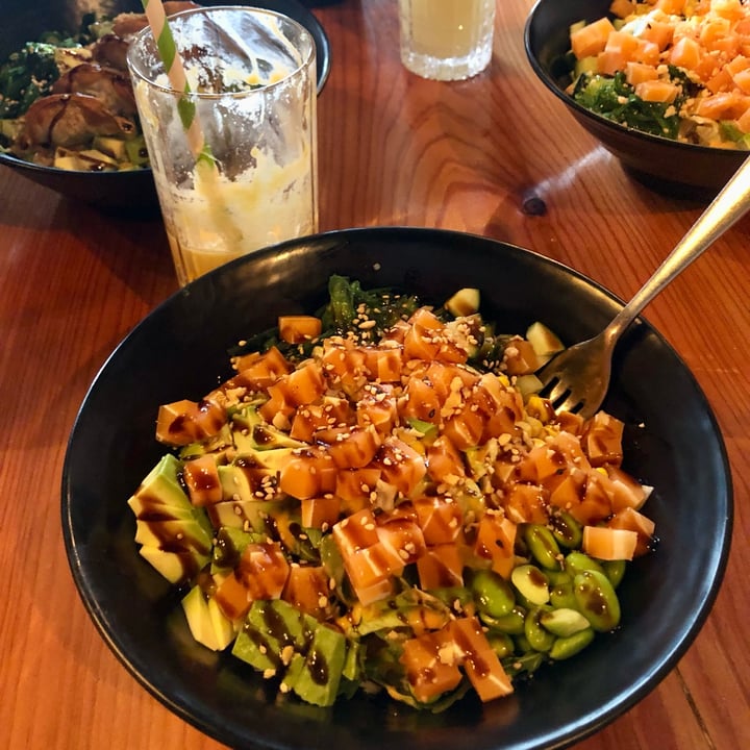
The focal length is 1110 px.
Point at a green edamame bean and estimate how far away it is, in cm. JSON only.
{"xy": [597, 600], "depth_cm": 34.6}
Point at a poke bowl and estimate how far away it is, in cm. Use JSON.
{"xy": [379, 718], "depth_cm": 33.0}
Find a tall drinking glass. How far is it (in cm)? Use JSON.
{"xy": [232, 132], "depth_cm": 42.9}
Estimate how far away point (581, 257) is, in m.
0.50
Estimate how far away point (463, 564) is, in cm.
36.0
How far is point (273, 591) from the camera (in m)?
0.35
